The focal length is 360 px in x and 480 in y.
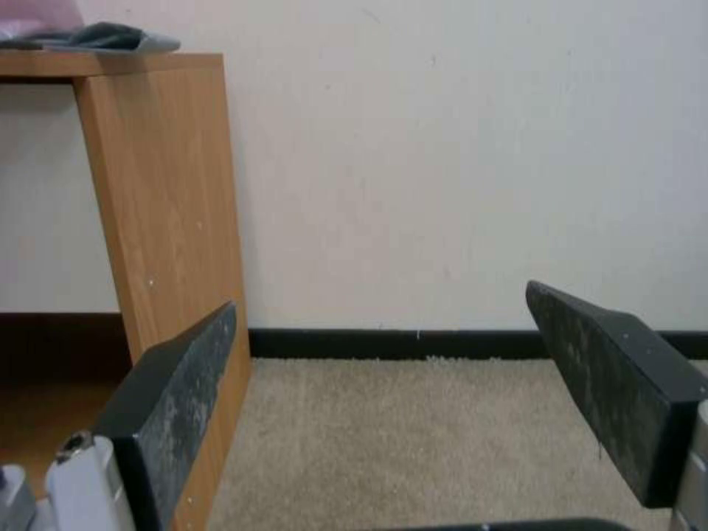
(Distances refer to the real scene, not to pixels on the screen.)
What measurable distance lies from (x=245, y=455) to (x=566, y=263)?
68.8 cm

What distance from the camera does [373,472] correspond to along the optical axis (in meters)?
0.560

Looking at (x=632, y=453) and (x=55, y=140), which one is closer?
(x=632, y=453)

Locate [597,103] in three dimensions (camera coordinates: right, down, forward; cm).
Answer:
(43.7, -22.3, 64.6)

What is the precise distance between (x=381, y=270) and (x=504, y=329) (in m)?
0.307

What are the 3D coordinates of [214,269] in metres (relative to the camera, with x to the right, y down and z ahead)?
(-0.206, 0.002, 0.522)

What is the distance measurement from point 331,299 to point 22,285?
1.678 feet

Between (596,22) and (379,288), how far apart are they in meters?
0.520

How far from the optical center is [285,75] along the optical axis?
612 millimetres

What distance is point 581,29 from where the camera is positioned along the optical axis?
1.979 ft

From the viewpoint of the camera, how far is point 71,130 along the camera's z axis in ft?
0.910

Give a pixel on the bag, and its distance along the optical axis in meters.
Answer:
(104,36), 0.280 meters

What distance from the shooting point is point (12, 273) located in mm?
324

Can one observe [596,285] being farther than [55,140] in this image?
Yes

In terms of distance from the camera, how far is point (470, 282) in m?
0.767

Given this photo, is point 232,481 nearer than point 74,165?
No

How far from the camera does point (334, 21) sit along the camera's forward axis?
0.587 metres

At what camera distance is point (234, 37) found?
58.8 centimetres
